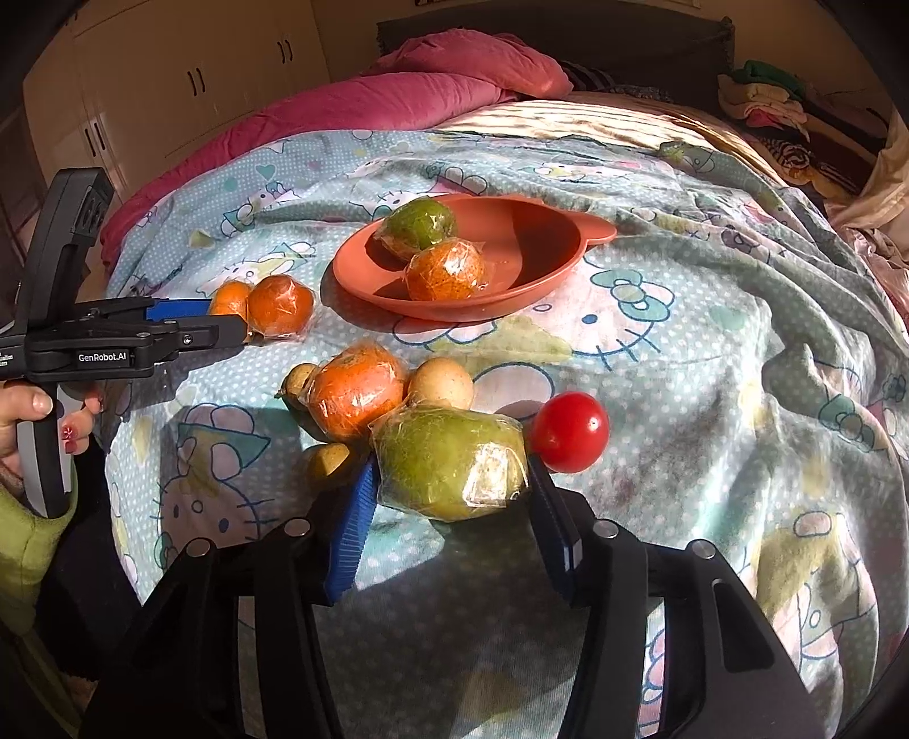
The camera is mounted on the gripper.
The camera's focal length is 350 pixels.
- Which side of the green fruit at [446, 463], right or left, should a spoon go if it must sit between the green fruit at [446, 463] and the orange at [279, 303] in the picture?
= left
- Moving the orange at [279, 303] away from the photo's centre by pushing: which side is the pusher on, right or left?
= right
- Taking image rows numbered from the bottom, is the row of the red tomato at [569, 432] minus the row of the orange at [279, 303] negative or positive?
= negative
- Suppose a laser rangefinder on the camera measures both. Which reflection returns sooner, the green fruit at [446, 463] or the orange at [279, 303]?
= the green fruit
- Were both items moved onto the same ray from the camera without changing their distances, which would be the occluded one, the orange at [279, 303] or the red tomato at [569, 432]?
= the orange
